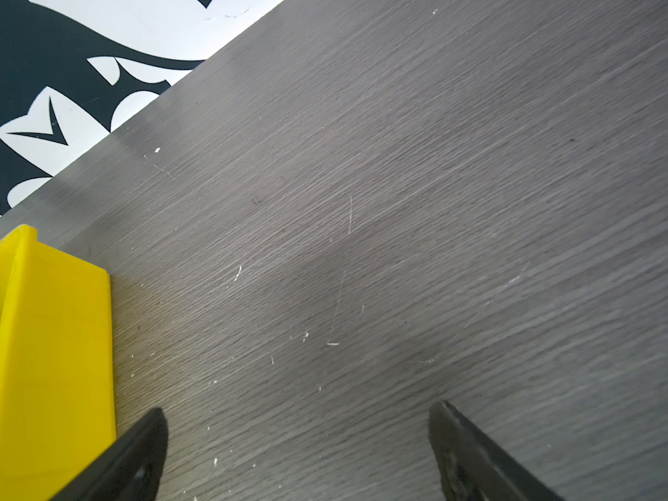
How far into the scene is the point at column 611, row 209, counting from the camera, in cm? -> Approx. 15.3 cm
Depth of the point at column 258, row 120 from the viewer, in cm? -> Approx. 27.1 cm
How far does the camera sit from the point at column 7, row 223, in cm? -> Approx. 37.8 cm
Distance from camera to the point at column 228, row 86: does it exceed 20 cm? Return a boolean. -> True
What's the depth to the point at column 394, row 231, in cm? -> Approx. 18.1 cm
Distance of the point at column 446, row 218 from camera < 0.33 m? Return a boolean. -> True
